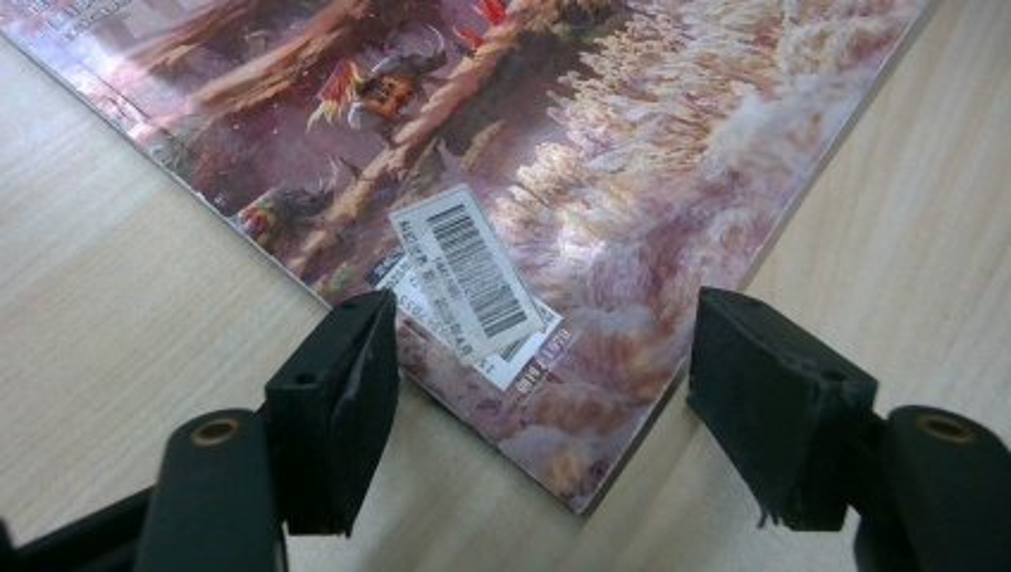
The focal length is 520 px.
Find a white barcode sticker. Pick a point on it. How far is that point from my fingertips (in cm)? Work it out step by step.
Where the fingertips would meet: at (550, 320), depth: about 11.4 cm
White barcode sticker: at (473, 284), depth: about 10.4 cm
Forward = object depth - fingertip depth = 10.4 - 11.4 = -1.0 cm
Right of the fingertips: about -1.6 cm
Down from the fingertips: about -0.8 cm
Straight-line distance = sqrt(forward^2 + right^2 + down^2) = sqrt((-1.0)^2 + (-1.6)^2 + (-0.8)^2) = 2.0 cm
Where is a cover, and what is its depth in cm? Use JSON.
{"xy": [585, 139], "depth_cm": 12.7}
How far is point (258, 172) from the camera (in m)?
0.132
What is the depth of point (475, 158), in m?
0.123
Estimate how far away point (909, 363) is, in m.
0.112
